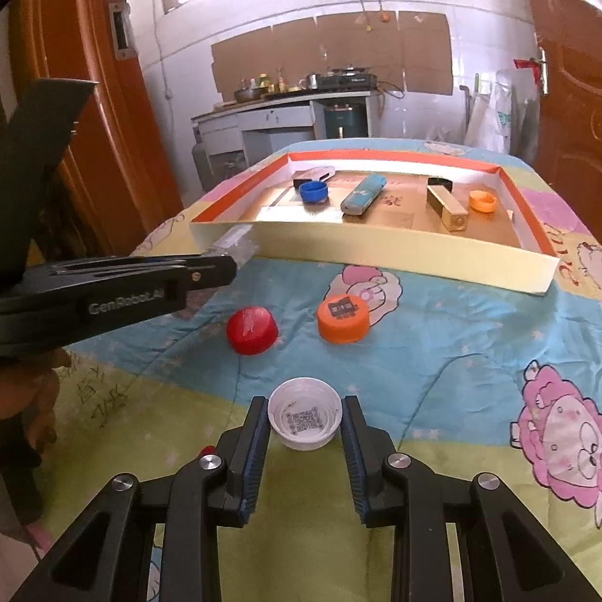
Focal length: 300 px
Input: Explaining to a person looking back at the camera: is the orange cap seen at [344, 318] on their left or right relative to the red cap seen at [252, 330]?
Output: left
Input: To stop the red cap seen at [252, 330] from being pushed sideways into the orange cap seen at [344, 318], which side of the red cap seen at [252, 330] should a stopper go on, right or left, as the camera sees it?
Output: right
